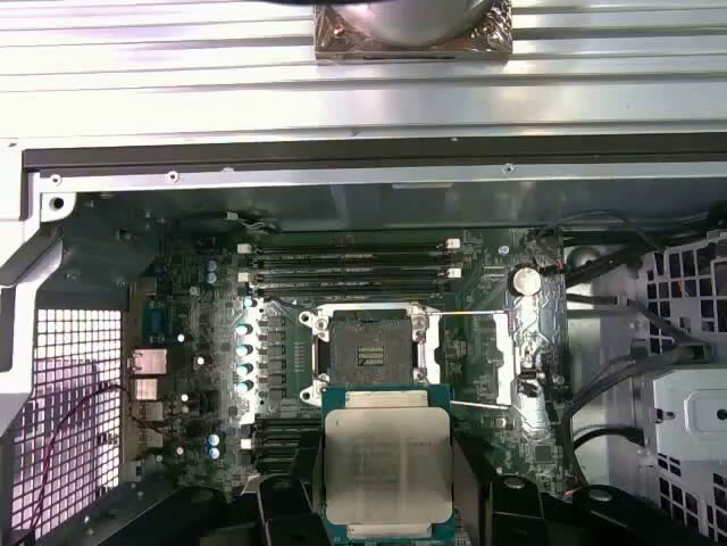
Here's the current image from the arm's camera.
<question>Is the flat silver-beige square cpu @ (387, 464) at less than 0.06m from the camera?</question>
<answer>no</answer>
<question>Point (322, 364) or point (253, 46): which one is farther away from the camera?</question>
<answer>point (253, 46)</answer>
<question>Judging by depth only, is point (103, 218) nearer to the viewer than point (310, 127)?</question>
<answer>yes</answer>
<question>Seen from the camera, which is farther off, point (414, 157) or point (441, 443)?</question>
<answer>point (414, 157)</answer>
